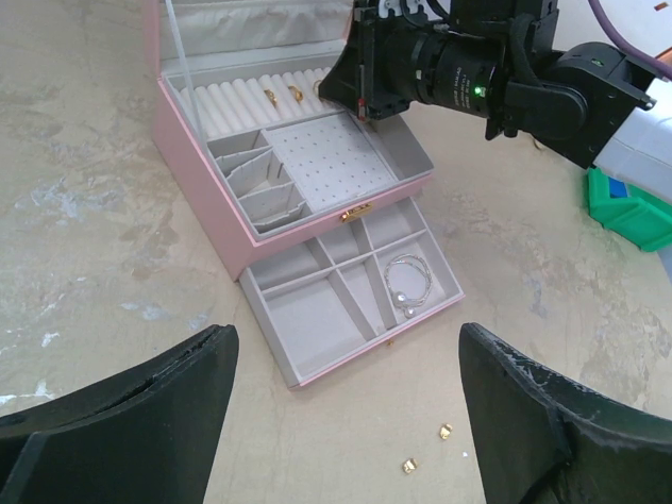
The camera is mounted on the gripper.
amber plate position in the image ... no amber plate in this image
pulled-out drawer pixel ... [317, 326]
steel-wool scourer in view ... no
